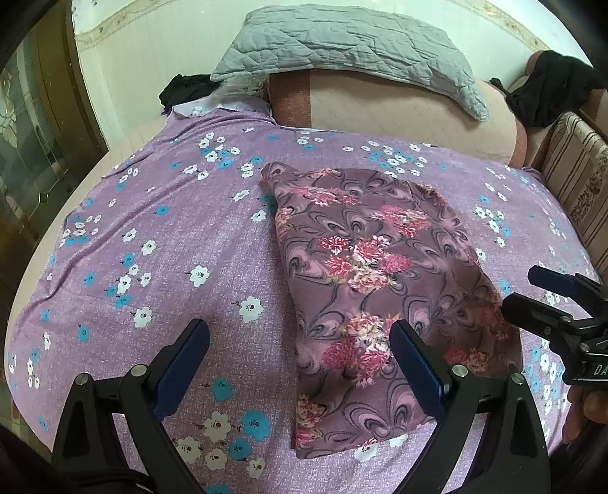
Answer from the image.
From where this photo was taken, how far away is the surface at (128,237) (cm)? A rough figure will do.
The depth is 28cm.
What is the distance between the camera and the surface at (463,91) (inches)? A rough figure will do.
Depth: 13in.
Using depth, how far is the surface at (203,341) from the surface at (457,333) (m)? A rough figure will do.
About 0.20m.
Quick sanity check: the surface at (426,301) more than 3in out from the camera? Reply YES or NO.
YES
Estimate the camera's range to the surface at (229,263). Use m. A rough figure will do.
Estimated at 0.25m.
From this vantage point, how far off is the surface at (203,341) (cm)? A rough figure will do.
Approximately 10cm.
